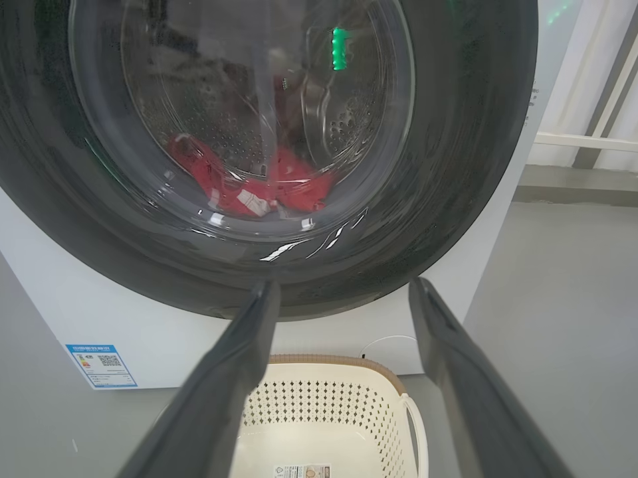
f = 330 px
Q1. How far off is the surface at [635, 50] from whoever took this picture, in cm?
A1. approx. 110 cm

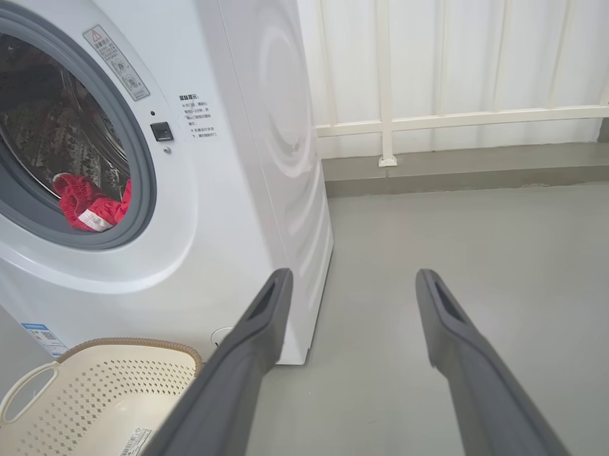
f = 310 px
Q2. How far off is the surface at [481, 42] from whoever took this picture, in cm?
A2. approx. 109 cm

